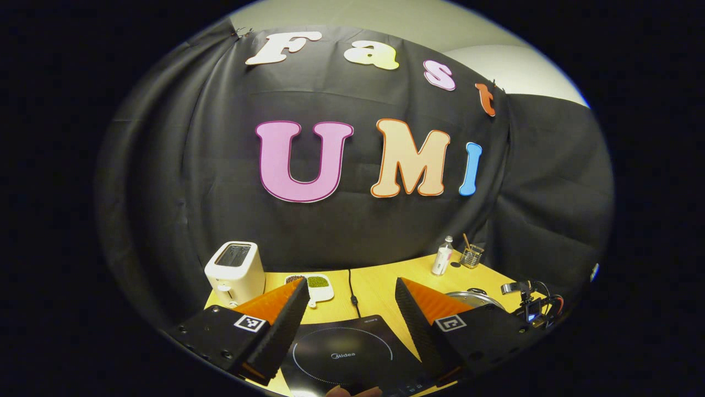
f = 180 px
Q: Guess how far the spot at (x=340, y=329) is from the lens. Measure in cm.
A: Depth: 29.9 cm.
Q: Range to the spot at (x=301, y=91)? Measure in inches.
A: About 17.8 in from the camera.
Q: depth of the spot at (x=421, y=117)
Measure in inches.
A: Somewhere near 21.6 in.
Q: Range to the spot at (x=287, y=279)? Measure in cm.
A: Approximately 51.5 cm.
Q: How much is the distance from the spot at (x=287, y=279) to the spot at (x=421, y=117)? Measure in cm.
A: 80.9 cm
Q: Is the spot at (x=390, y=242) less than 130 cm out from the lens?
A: yep
